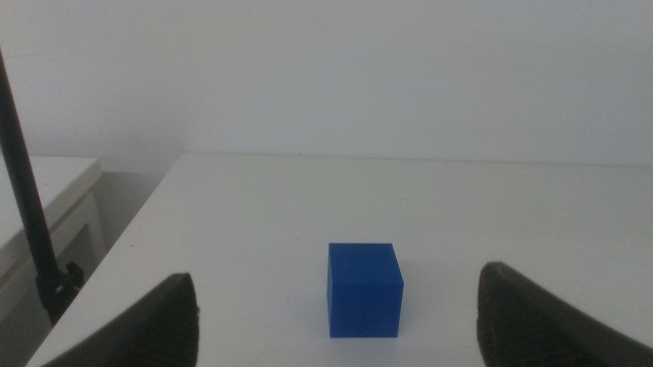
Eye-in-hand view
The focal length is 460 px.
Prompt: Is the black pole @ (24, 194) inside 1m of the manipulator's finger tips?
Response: yes

